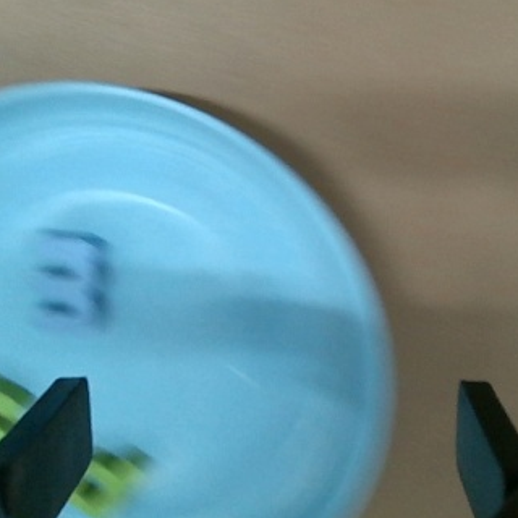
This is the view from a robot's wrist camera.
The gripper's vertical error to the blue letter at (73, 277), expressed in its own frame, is 2.0 centimetres up.
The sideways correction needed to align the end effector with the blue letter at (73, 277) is 7.7 centimetres left.
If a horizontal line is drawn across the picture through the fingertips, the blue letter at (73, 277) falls above it.
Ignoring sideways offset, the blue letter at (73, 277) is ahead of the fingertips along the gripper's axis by 6.6 centimetres.
